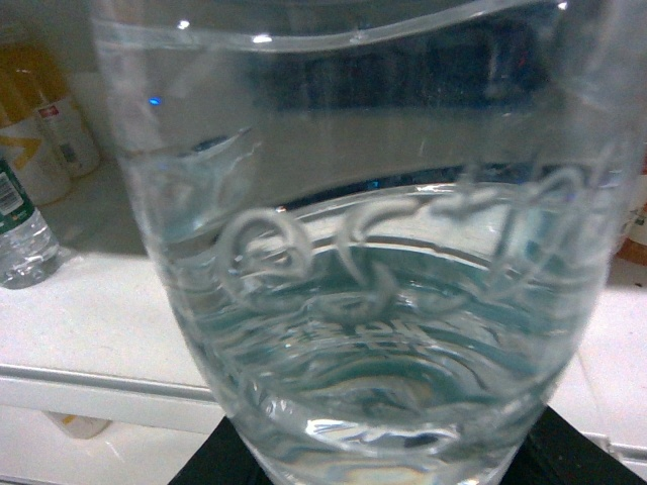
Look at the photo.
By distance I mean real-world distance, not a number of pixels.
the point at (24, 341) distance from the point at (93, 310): 5.5 cm.
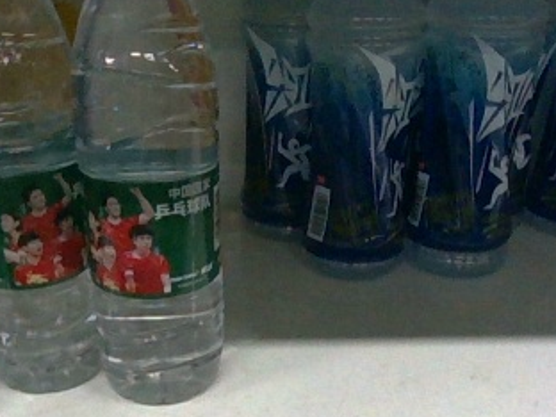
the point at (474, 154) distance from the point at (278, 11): 15.2 cm.
